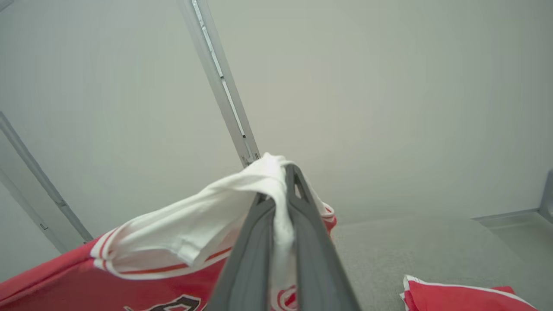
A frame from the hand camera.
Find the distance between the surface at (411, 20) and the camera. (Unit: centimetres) 55.2 cm
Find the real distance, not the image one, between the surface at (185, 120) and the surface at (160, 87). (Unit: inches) 5.3 in
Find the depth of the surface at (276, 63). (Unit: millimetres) 646 mm
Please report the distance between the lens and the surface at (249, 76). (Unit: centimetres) 67.1 cm
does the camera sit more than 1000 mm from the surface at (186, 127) no
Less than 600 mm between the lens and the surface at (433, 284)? yes
